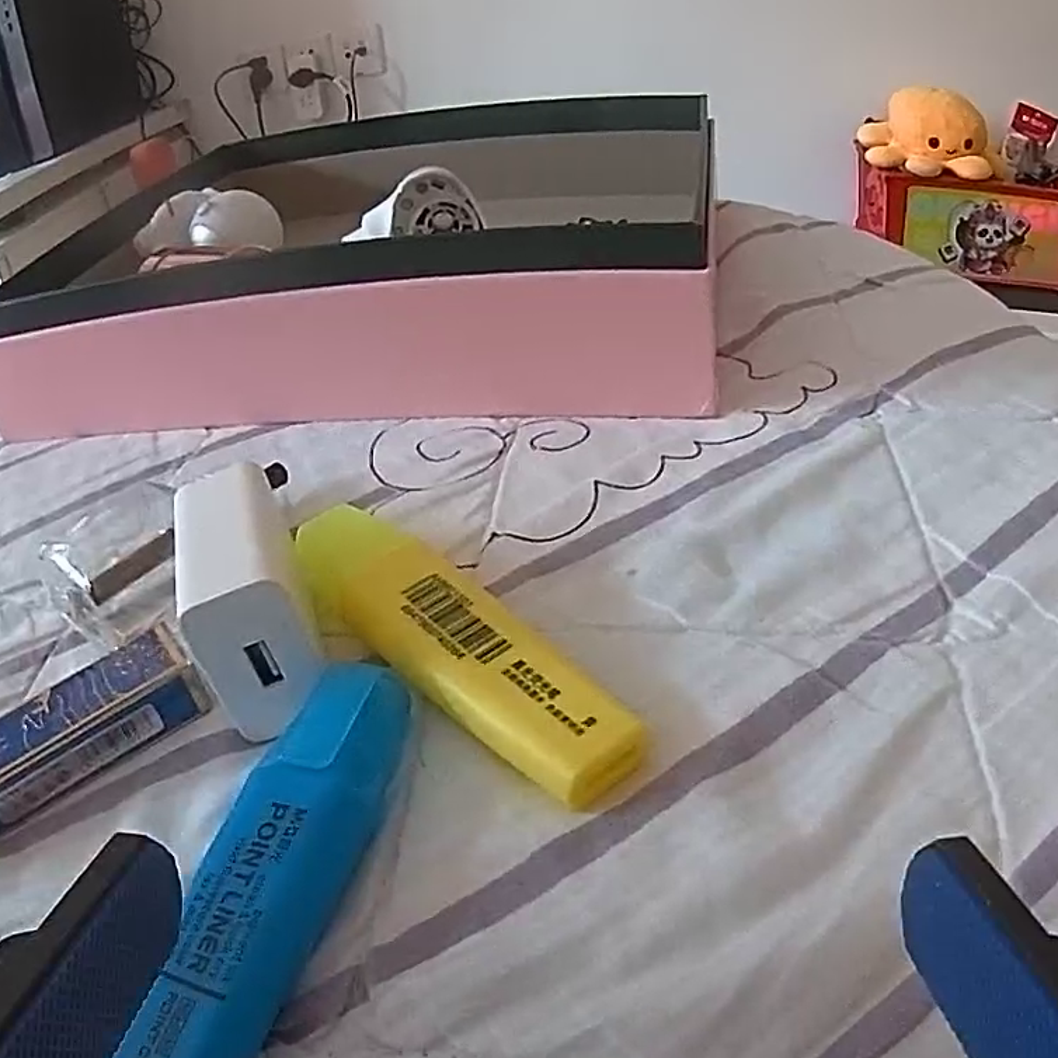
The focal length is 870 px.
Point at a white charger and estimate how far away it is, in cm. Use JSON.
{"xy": [243, 605], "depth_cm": 15.8}
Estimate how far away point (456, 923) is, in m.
0.136
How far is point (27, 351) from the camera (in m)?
0.275
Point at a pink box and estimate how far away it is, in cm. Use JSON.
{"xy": [578, 307], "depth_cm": 23.4}
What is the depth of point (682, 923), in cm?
13.0
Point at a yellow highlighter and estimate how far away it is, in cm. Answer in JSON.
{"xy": [469, 655], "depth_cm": 16.7}
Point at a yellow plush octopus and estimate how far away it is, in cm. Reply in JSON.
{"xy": [929, 129], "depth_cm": 95.0}
